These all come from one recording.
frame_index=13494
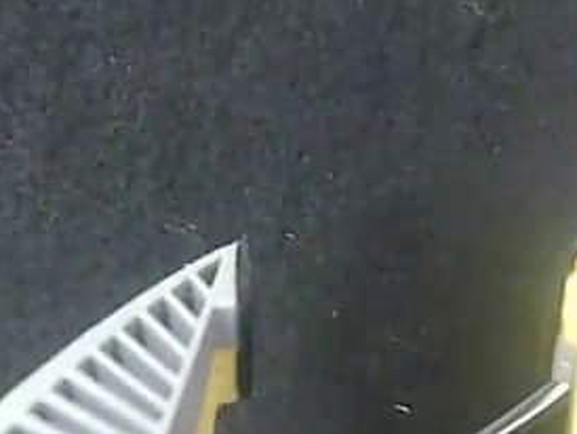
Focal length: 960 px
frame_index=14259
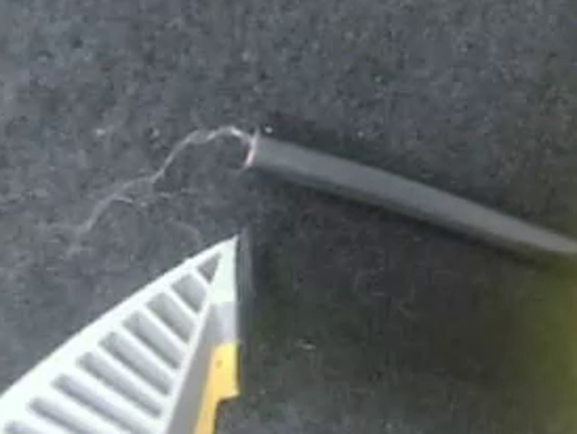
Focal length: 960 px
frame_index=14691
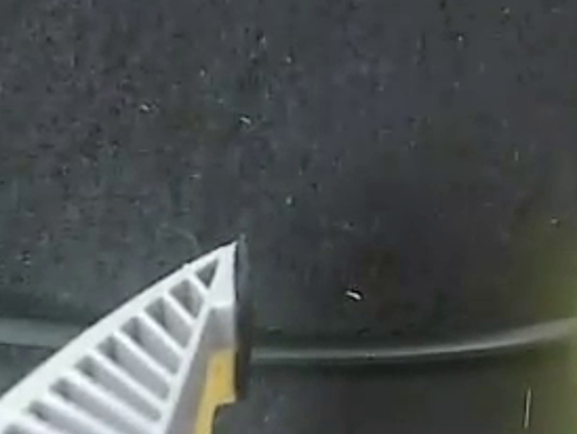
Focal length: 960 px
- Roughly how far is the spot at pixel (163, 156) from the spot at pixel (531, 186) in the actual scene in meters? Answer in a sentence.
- The spot at pixel (163, 156) and the spot at pixel (531, 186) sit about 0.060m from each other.
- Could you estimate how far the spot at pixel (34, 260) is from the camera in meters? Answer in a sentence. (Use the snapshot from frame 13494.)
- The distance between the lens and the spot at pixel (34, 260) is 0.159m.
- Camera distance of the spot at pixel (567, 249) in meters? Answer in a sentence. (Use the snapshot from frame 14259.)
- The spot at pixel (567, 249) sits 0.122m from the camera.
